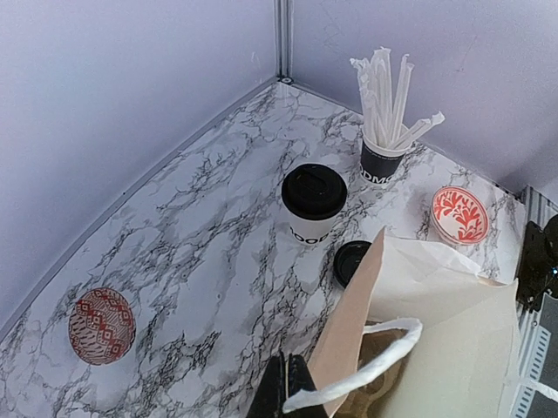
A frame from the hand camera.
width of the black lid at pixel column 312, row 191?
0.087 m
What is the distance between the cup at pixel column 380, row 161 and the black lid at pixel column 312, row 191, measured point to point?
0.165 m
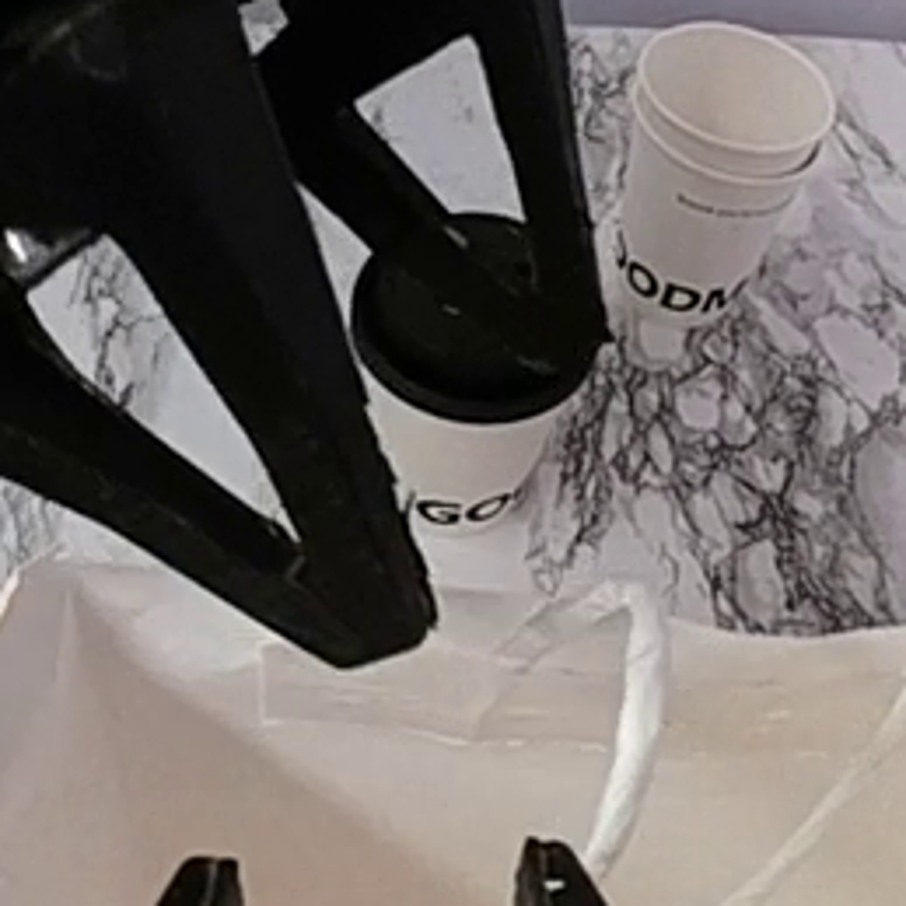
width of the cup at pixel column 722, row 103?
0.072 m
